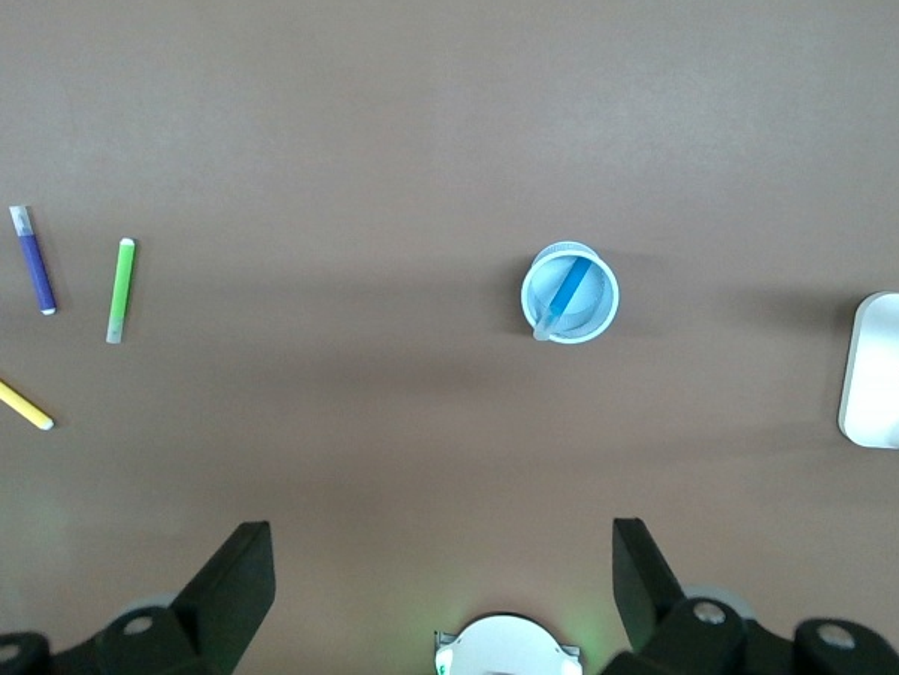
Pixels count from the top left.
How much must you move, and which ways, to put your fingers on the blue marker at (565,290)?
Answer:
9.8 cm to the right, 4.0 cm up, 41.6 cm forward
